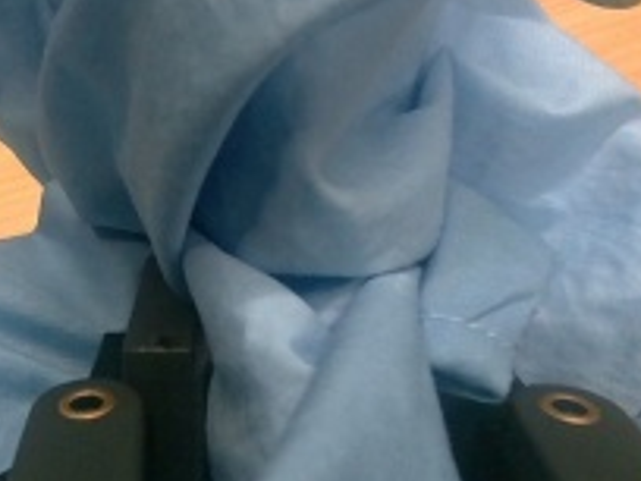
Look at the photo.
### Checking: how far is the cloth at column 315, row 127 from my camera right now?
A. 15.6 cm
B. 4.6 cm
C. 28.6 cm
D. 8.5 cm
D

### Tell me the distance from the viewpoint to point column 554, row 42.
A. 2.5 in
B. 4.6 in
B

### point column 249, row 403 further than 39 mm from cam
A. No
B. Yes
B

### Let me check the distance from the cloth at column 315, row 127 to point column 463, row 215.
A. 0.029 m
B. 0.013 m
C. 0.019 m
A

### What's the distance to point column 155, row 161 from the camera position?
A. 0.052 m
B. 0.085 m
B

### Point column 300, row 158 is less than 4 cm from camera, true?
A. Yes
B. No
B

